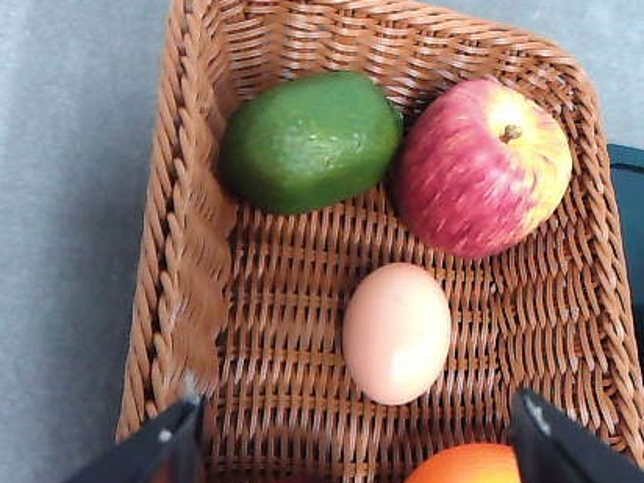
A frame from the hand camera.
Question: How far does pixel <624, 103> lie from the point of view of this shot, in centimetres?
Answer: Around 42.9cm

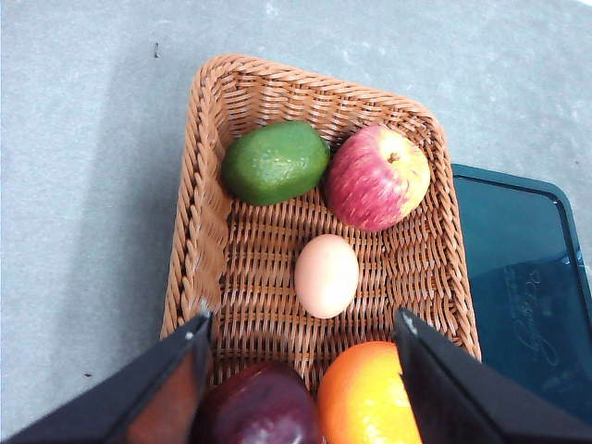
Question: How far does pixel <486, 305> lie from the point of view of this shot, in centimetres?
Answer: Around 36.8cm

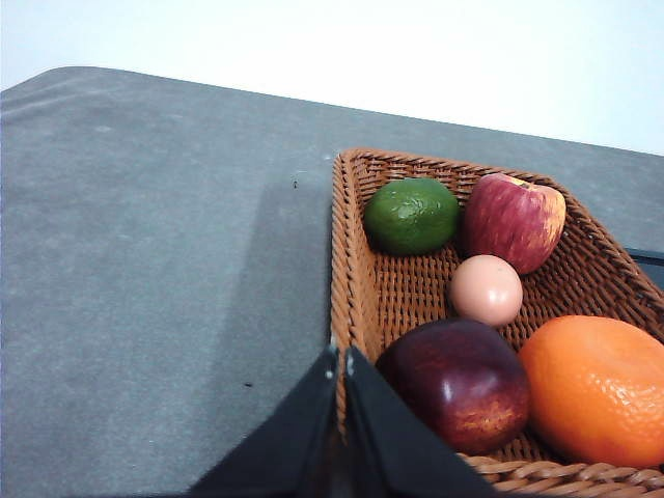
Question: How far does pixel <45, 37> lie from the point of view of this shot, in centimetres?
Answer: Around 65.6cm

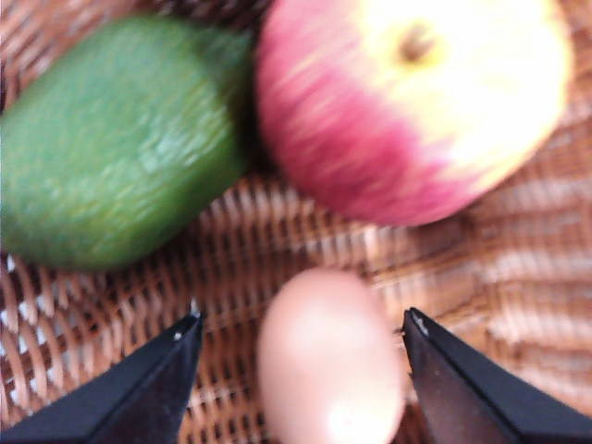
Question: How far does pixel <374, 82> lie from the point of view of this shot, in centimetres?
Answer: Around 7.9cm

